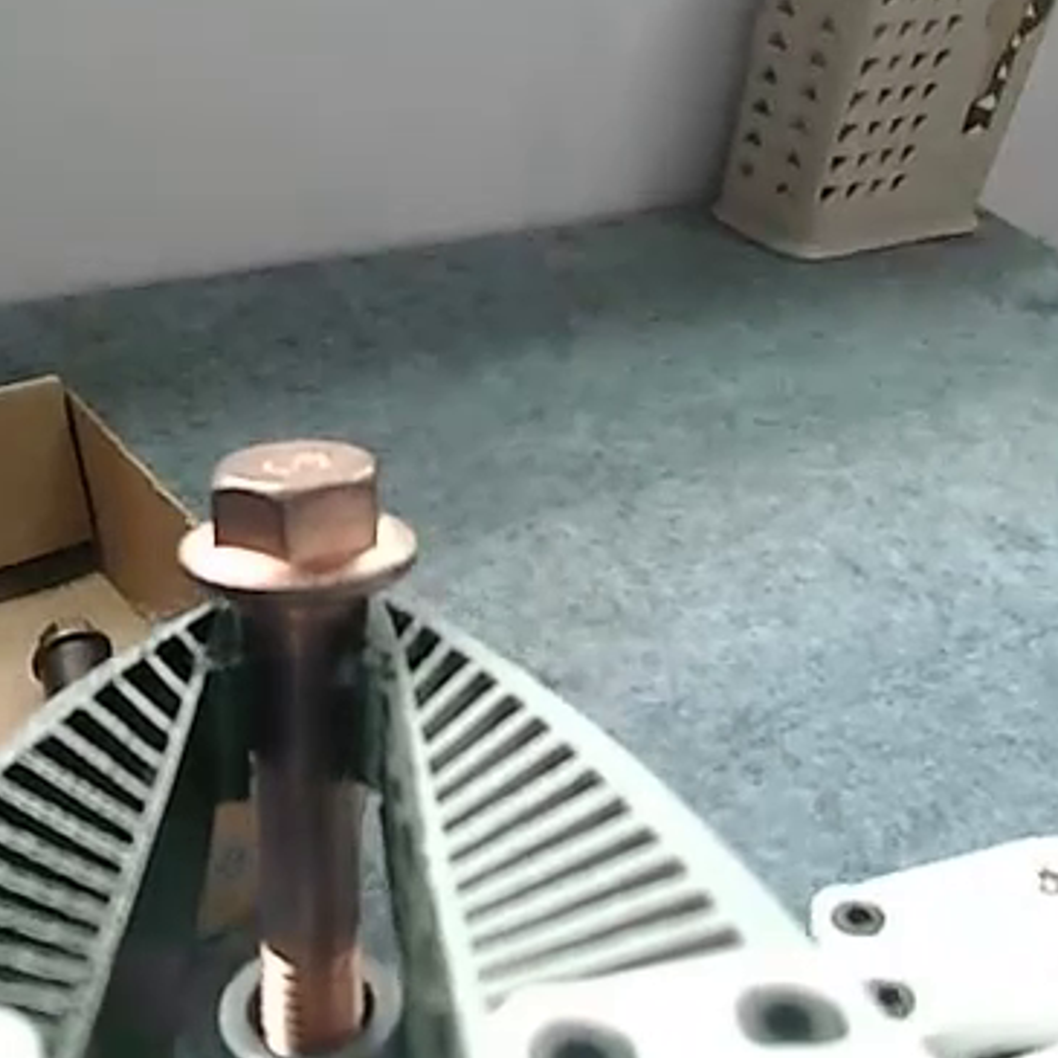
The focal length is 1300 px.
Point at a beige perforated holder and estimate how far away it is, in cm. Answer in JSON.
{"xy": [873, 73], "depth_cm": 60.3}
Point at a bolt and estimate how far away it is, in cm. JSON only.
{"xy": [294, 729], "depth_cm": 11.9}
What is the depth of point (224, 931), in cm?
28.8
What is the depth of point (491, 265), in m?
0.606
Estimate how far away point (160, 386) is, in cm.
48.3
